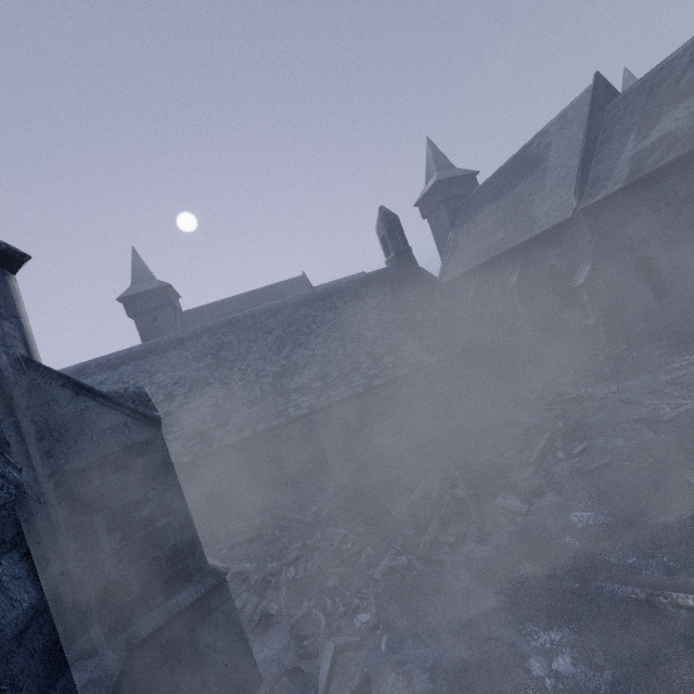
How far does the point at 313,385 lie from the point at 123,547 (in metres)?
11.5

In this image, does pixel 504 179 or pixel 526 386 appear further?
pixel 504 179

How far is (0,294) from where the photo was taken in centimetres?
441

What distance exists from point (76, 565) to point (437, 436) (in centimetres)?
1090

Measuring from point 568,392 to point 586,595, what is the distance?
9.74 metres

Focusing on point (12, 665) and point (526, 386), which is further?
point (526, 386)

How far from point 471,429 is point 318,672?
868cm

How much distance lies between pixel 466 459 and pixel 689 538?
4.96m

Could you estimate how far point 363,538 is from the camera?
8555mm

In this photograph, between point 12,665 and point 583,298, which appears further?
point 583,298

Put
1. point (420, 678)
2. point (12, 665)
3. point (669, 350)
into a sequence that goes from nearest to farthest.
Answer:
1. point (12, 665)
2. point (420, 678)
3. point (669, 350)

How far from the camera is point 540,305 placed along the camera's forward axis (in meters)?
20.4

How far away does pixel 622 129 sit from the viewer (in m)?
15.8

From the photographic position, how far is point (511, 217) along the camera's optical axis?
71.0 ft

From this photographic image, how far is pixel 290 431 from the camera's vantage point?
1484 cm

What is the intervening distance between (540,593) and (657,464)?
433cm

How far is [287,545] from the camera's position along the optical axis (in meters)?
9.48

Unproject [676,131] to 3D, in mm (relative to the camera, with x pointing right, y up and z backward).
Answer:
(12374, 8093, -13047)

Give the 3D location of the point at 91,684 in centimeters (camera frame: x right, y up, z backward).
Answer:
(-265, -351, -360)

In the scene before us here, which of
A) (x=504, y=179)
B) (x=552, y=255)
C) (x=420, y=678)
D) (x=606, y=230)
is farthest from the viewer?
(x=504, y=179)

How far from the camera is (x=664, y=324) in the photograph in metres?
15.1

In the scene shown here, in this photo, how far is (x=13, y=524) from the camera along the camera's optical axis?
2.05 meters

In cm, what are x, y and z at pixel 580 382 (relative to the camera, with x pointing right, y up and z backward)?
(951, -143, -1412)
